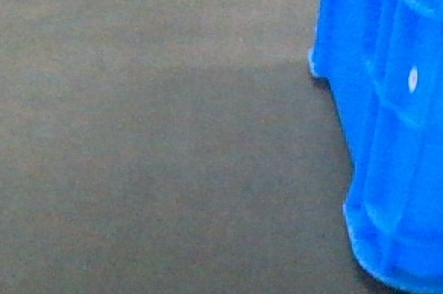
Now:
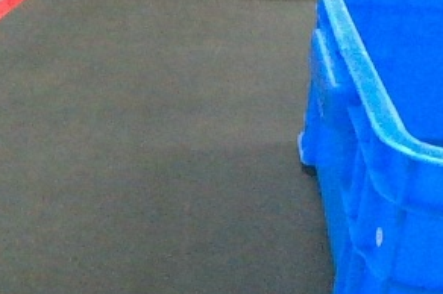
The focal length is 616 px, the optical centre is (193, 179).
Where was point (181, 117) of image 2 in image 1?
[181, 42]
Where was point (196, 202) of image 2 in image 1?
[198, 112]
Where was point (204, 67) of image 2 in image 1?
[206, 2]
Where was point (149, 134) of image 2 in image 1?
[147, 55]
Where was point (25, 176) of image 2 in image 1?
[11, 89]
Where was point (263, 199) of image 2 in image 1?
[271, 110]
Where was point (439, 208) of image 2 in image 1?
out of view
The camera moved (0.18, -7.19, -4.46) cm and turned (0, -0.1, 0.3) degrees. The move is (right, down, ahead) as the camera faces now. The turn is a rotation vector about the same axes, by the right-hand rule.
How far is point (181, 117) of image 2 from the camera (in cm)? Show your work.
In image 1: (181, 42)
Lens distortion: small
With the camera's turn undone = (181, 42) rotated by (0, 0.1, -0.3) degrees = (181, 42)
Shift in y = 42 - 117 = -75 px
Pixels from centre = 42 - 179 = -137 px
Depth = (focal length * move down - pixels from centre * move ahead) / shift = (616 * (-7.19) - (-137) * (-4.46)) / (-75) = (-4429.04 - 611.02) / (-75) = -5040.06 / (-75) = 67.2 cm
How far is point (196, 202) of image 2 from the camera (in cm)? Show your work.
In image 1: (198, 112)
Lens distortion: small
With the camera's turn undone = (198, 112) rotated by (0, 0.1, -0.3) degrees = (199, 112)
Shift in y = 112 - 202 = -90 px
Pixels from centre = 112 - 179 = -67 px
Depth = (focal length * move down - pixels from centre * move ahead) / shift = (616 * (-7.19) - (-67) * (-4.46)) / (-90) = (-4429.04 - 298.82) / (-90) = -4727.86 / (-90) = 52.5 cm
